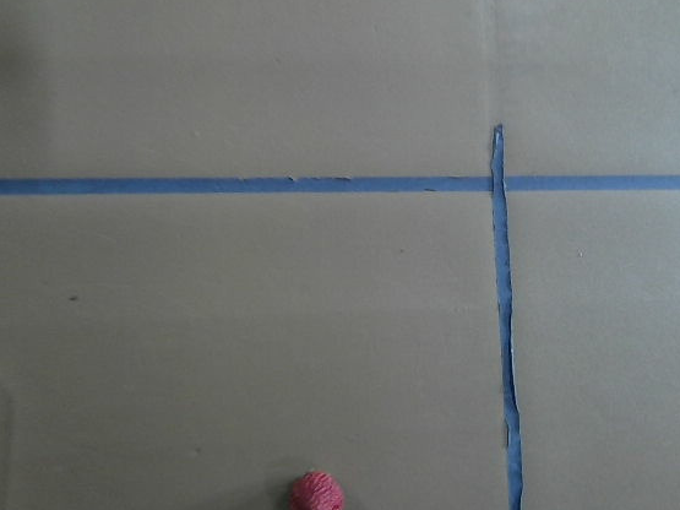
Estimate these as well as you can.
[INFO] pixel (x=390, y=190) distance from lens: 36.4cm.
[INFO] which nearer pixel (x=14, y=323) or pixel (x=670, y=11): Pixel (x=14, y=323).
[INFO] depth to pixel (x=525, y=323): 36.8cm.
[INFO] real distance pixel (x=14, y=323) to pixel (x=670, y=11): 47.9cm.
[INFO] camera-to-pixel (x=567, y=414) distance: 36.4cm.
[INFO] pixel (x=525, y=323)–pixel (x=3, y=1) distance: 37.7cm.
